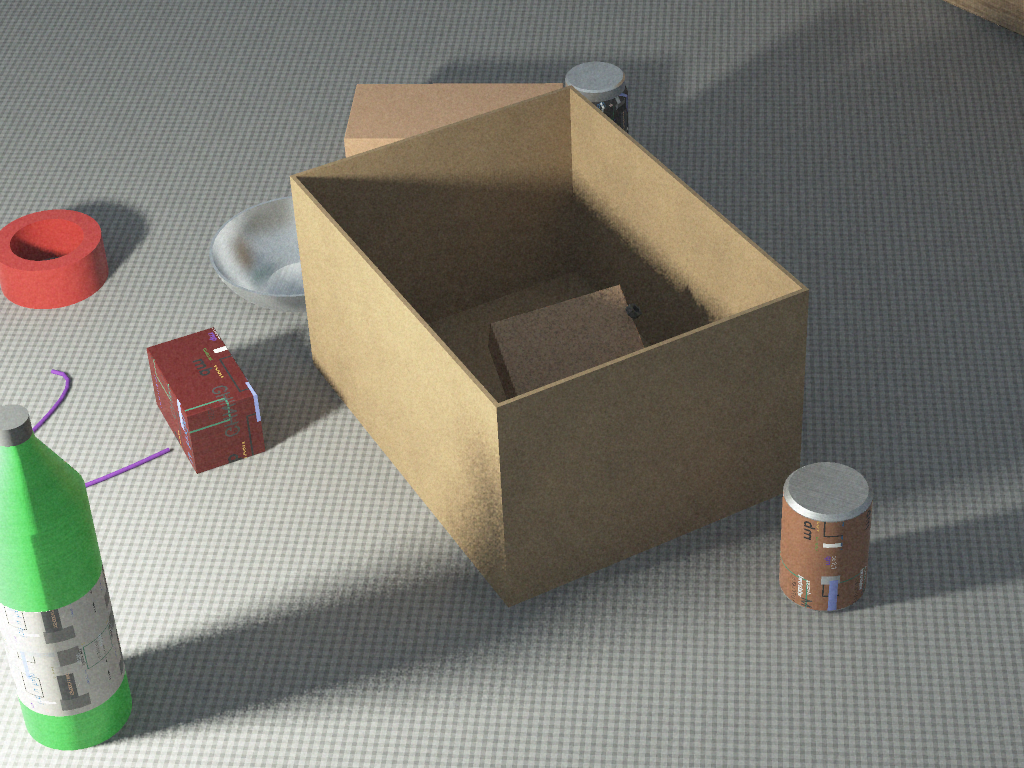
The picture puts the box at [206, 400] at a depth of 1.99 m.
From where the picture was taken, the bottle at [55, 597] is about 1.65 m away.
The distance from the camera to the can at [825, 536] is 1.78 m.
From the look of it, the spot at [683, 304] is 2.04 m from the camera.
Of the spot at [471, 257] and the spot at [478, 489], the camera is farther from the spot at [471, 257].
